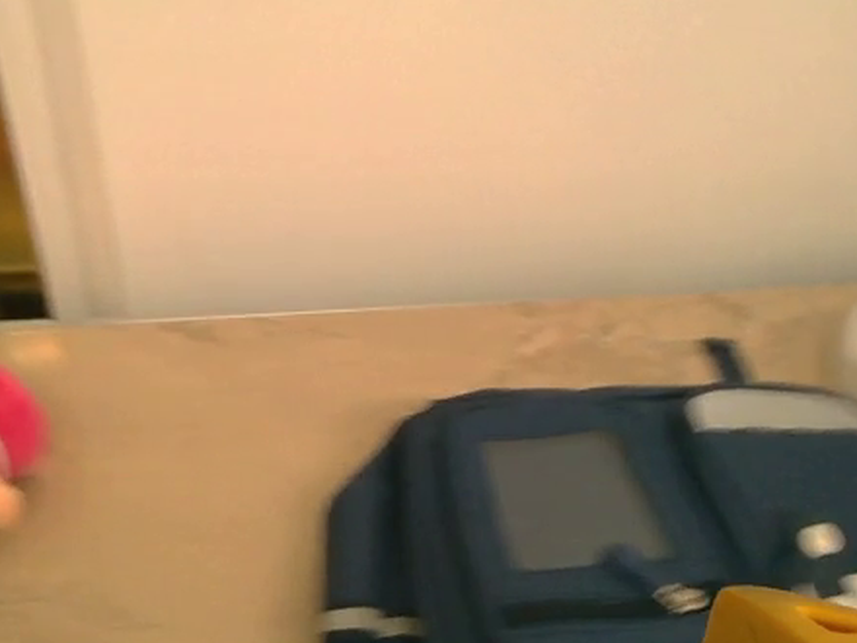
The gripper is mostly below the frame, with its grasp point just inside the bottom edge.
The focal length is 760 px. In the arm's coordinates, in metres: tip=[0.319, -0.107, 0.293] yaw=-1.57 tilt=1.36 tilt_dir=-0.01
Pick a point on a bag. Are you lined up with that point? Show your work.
Bag: pixel (532, 550)
Where the gripper would land if lowered vertically: below the image
Offset right in the image: about 0.105 m
Offset up in the image: about 0.170 m
Image right, in the arm's axes = (cos(yaw), sin(yaw)) = (cos(-1.57), sin(-1.57)) = (0.001, -1.000)
Image up, in the arm's axes = (-sin(yaw), cos(yaw)) = (1.000, 0.001)
Move = offset right * image right + offset up * image up = 0.105 * (0.001, -1.000) + 0.170 * (1.000, 0.001) = (0.170, -0.105) m
New position = tip + move = (0.319, -0.107) + (0.170, -0.105) = (0.489, -0.212) m
Distance to move = sqrt(0.170^2 + (-0.105)^2) = 0.200 m
Lined up (within 0.02 m)? 0.200 >= 0.02, so no
